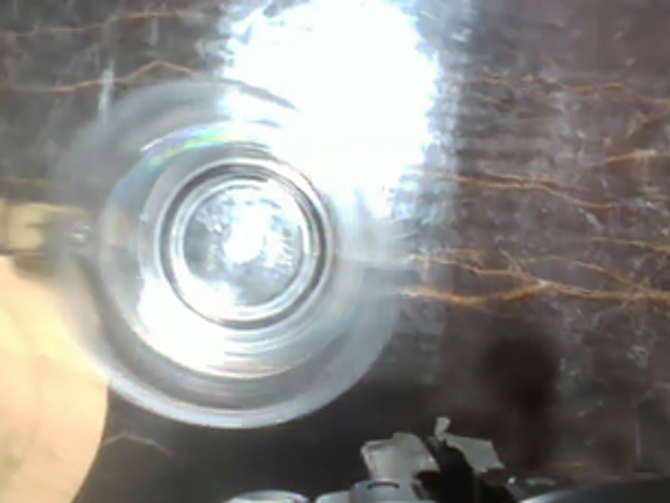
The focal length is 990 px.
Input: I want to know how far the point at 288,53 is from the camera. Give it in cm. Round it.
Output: 39 cm from the camera.
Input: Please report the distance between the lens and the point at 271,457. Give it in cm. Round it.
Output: 39 cm from the camera.
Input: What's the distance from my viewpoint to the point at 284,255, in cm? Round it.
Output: 39 cm.
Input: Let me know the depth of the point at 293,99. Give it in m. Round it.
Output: About 0.39 m.
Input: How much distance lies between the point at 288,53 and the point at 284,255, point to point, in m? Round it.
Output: Just about 0.08 m.
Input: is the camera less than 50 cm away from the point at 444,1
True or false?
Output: true
